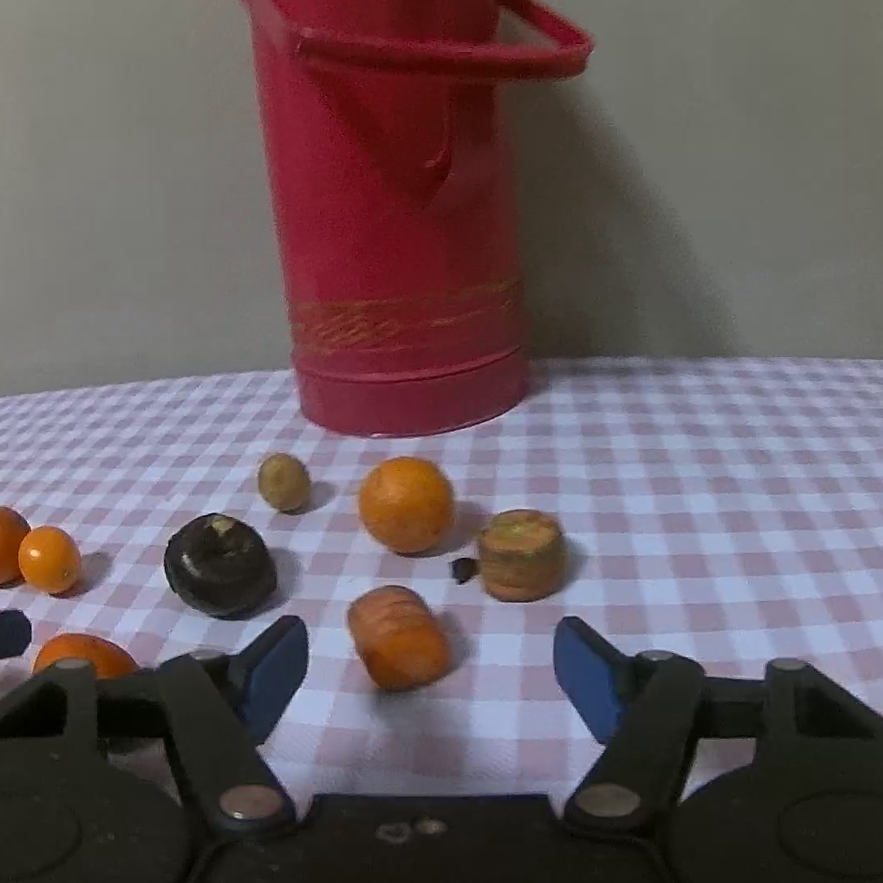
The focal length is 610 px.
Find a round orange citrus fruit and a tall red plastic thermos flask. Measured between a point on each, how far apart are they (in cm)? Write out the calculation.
Round orange citrus fruit: pixel (407, 500), depth ≈ 23.3 cm
Tall red plastic thermos flask: pixel (380, 56), depth ≈ 19.9 cm
Offset in the image plane ≈ 17.8 cm
Depth offset = 23.3 - 19.9 = 3.4 cm
Distance = √(offset in the image plane² + depth offset²) = √(17.8² + 3.4²) = 18.1 cm
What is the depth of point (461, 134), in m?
0.242
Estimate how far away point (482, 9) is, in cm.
20.8
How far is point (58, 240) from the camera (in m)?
0.464
